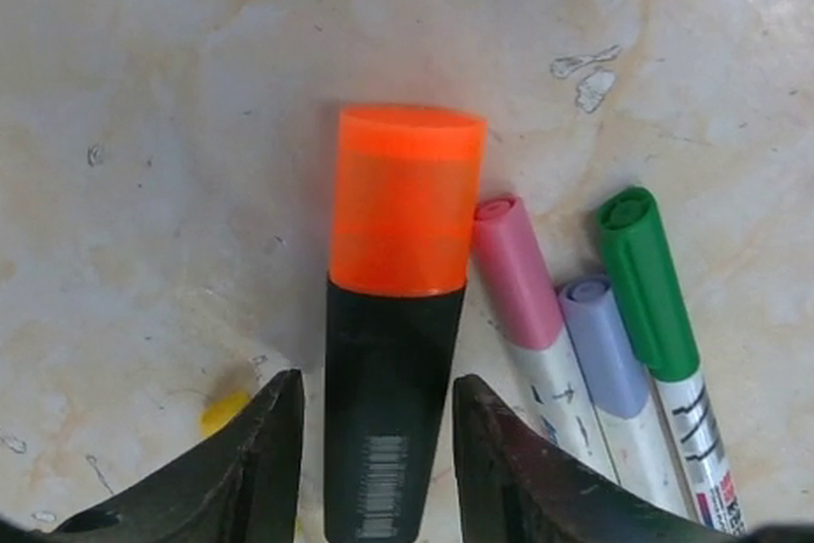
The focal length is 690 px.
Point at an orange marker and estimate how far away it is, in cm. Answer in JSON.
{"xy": [408, 167], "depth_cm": 11.9}
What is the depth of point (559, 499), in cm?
8.2
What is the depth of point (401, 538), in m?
0.161
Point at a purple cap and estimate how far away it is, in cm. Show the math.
Pixel: (610, 369)
Opposite edges: (579, 280), (630, 417)
Size in the image = sqrt((630 - 579)**2 + (417 - 280)**2) = 146 px
Physical size ~ 3.2 cm
Distance from the camera = focal length * physical size / size in the image = 690 * 3.2 / 146 = 15.1 cm
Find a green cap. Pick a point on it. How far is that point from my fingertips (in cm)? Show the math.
Where the fingertips would meet: at (380, 393), depth ~ 14.9 cm
Green cap: at (635, 246), depth ~ 13.0 cm
Forward = object depth - fingertip depth = 13.0 - 14.9 = -1.9 cm
Right of the fingertips ~ 4.8 cm
Down from the fingertips ~ -3.0 cm
Straight-line distance = sqrt(forward**2 + right**2 + down**2) = sqrt((-1.9)**2 + 4.8**2 + (-3.0)**2) = 6.0 cm
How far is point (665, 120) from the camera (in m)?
0.130
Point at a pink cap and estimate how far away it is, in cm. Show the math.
Pixel: (505, 250)
Opposite edges: (488, 201), (542, 349)
Size in the image = sqrt((542 - 488)**2 + (349 - 201)**2) = 158 px
Physical size ~ 3.3 cm
Distance from the camera = focal length * physical size / size in the image = 690 * 3.3 / 158 = 14.4 cm
